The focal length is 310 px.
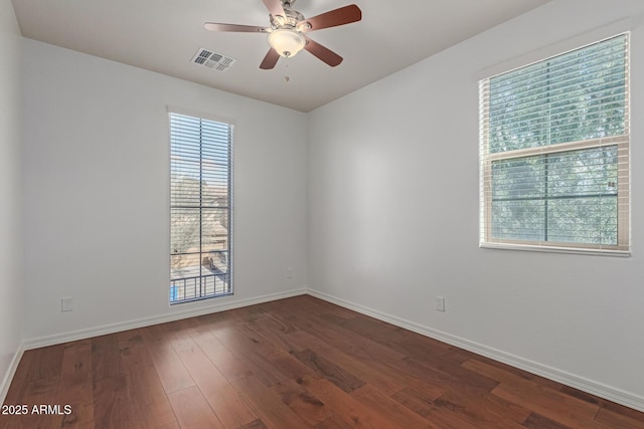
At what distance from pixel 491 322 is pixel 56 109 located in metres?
4.23

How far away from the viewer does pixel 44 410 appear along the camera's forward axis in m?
1.86

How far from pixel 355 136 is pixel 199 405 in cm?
310

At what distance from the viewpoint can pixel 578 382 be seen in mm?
2088

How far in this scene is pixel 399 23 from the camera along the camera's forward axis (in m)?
2.46

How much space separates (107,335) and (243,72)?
296 centimetres

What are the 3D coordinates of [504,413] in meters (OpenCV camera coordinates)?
(1.08, 1.18, 1.83)

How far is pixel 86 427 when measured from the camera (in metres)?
1.71

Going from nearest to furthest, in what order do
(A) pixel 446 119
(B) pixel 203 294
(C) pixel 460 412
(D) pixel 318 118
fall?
(C) pixel 460 412
(A) pixel 446 119
(B) pixel 203 294
(D) pixel 318 118

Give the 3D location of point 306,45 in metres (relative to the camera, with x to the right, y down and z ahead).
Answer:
(-0.11, -1.22, 2.23)

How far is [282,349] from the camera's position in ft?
8.85

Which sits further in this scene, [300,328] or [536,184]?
[300,328]

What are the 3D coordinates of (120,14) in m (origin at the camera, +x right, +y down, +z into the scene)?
(-1.53, -1.52, 2.35)

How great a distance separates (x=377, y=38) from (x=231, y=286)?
3.16 metres

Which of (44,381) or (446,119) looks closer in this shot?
(44,381)

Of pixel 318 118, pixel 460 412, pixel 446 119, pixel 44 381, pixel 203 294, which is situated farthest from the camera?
pixel 318 118

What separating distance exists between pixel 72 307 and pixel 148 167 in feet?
4.94

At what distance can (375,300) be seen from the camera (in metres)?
3.54

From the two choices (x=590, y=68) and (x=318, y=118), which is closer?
(x=590, y=68)

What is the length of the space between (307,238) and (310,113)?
186 cm

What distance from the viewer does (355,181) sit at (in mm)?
3818

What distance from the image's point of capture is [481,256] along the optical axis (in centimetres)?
261

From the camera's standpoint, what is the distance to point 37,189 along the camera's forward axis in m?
2.73
